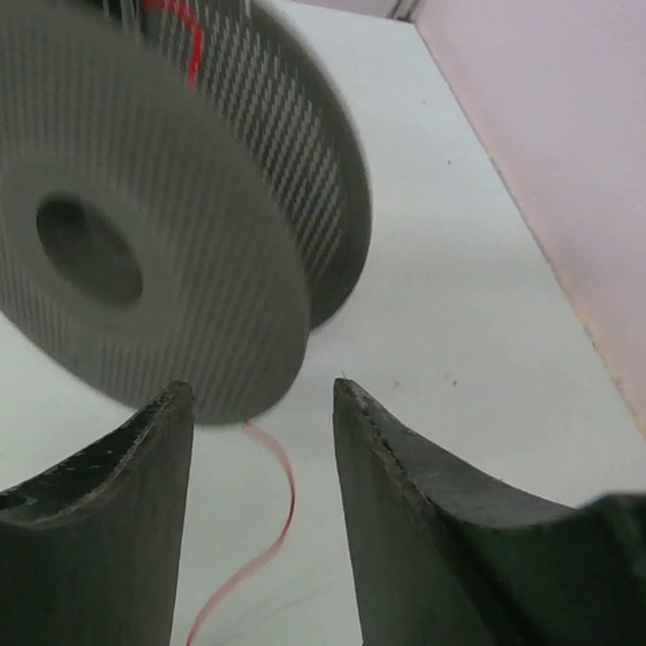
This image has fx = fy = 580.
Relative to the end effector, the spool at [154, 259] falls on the left.
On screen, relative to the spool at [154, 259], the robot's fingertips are lower.
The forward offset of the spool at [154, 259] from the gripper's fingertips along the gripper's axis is 0.07 meters.
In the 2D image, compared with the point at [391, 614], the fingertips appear higher.
